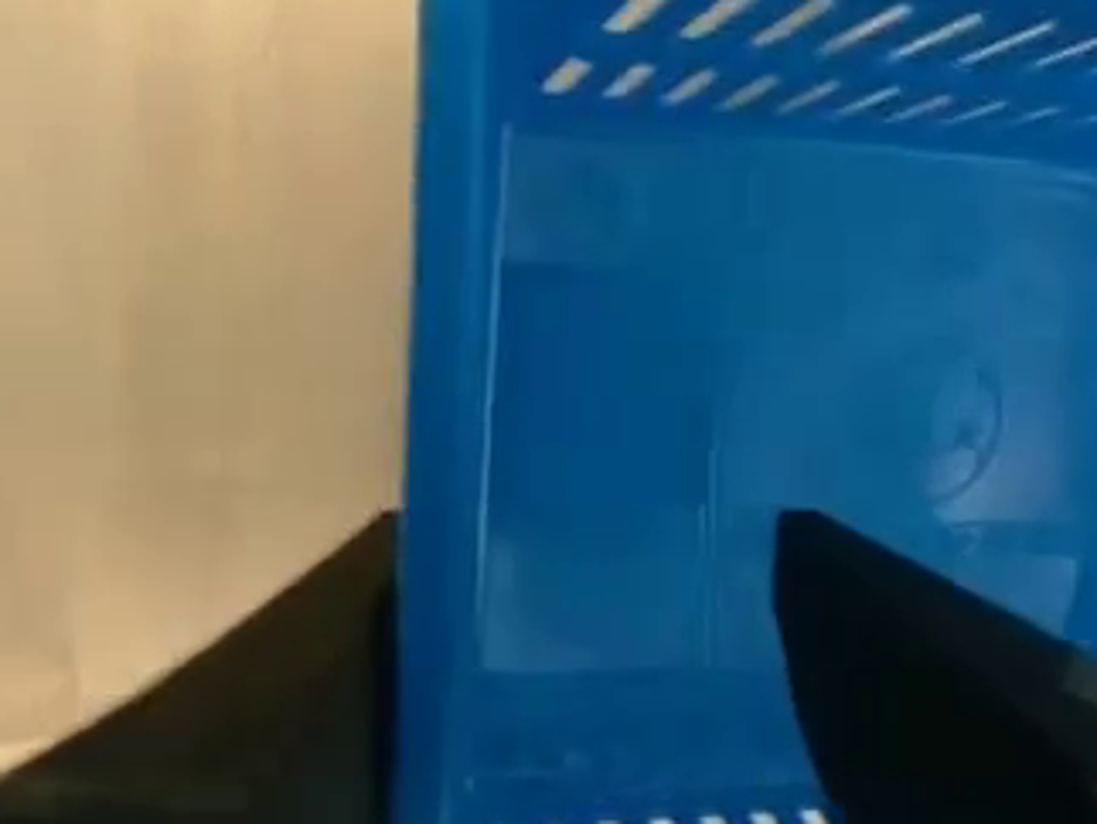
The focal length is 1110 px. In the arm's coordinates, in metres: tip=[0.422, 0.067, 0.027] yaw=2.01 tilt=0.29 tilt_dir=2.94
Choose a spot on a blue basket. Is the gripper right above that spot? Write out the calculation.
Blue basket: at (1037, 240)
Going straight down, the gripper lands at: (563, 492)
Offset right in the image ≈ 0.061 m
Offset up in the image ≈ 0.030 m
Image right, in the arm's axes = (cos(yaw), sin(yaw)) = (cos(2.01), sin(2.01)) = (-0.425, 0.905)
Image up, in the arm's axes = (-sin(yaw), cos(yaw)) = (-0.905, -0.425)
Move = offset right × image right + offset up × image up = 0.061 × (-0.425, 0.905) + 0.030 × (-0.905, -0.425) = (-0.053, 0.042) m
New position = tip + move = (0.422, 0.067) + (-0.053, 0.042) = (0.369, 0.109) m
Length of the move = √((-0.053)² + 0.042²) = 0.068 m
Lined up (within 0.02 m)? 0.068 ≥ 0.02, so no
